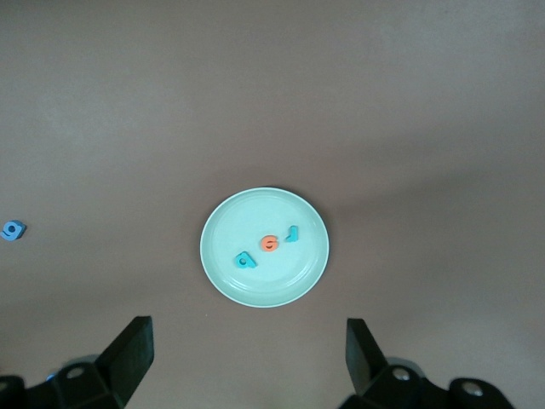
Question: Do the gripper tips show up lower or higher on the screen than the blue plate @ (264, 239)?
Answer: lower

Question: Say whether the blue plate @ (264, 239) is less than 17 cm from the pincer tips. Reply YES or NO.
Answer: NO

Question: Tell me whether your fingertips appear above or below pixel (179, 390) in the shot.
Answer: above

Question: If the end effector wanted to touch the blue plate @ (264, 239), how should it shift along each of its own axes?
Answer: left: 0.2 cm, down: 3.4 cm, forward: 35.7 cm

